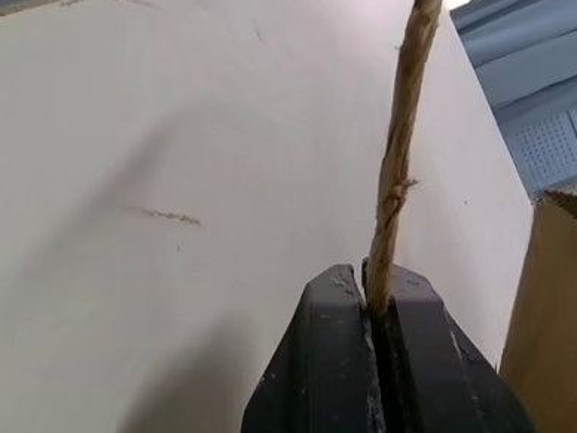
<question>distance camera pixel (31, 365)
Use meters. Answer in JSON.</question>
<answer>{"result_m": 0.08}</answer>
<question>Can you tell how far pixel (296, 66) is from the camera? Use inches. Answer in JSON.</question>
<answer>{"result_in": 8}</answer>
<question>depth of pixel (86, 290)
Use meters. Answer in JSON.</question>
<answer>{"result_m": 0.09}</answer>
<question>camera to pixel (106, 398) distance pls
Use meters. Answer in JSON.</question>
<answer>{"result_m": 0.08}</answer>
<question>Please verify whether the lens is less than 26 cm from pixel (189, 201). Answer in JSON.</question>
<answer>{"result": true}</answer>
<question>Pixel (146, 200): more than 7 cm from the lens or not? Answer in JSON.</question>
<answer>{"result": true}</answer>
